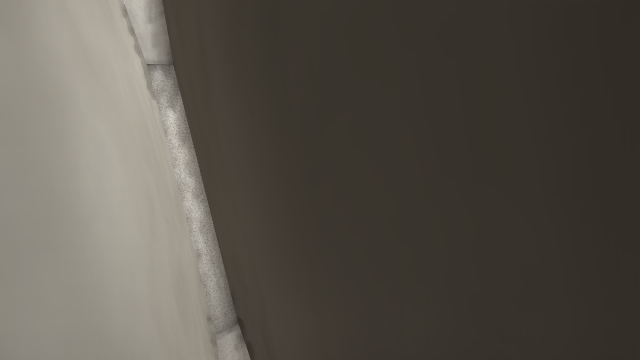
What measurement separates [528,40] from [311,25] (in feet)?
0.297

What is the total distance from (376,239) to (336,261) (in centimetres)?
4.7

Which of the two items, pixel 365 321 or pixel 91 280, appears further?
pixel 91 280

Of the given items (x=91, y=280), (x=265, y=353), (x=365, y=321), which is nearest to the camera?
(x=365, y=321)

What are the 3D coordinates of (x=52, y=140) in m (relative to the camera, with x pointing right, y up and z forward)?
(-0.224, 0.033, 0.189)

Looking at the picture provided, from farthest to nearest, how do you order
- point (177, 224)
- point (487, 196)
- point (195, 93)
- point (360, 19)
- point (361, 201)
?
point (177, 224), point (195, 93), point (361, 201), point (360, 19), point (487, 196)

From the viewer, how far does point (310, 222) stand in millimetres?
160

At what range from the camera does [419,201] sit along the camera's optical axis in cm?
7.8

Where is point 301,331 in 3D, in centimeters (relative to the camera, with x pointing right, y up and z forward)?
(-2.0, -16.2, 24.1)

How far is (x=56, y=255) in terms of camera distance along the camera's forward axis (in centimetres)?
15.8

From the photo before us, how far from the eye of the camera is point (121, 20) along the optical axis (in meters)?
0.814

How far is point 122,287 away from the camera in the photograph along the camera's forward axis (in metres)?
0.254

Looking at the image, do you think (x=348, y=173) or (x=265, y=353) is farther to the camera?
(x=265, y=353)

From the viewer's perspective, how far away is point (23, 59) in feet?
0.582

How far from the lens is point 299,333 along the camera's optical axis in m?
0.250

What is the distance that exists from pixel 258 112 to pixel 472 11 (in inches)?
7.07

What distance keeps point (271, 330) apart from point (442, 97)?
477mm

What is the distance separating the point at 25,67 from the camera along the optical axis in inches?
6.98

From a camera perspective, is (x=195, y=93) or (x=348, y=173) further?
(x=195, y=93)

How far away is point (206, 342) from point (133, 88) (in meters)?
0.984

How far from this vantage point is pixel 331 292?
0.155 m

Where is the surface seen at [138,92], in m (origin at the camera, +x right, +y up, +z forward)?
(-0.630, 0.304, 0.783)
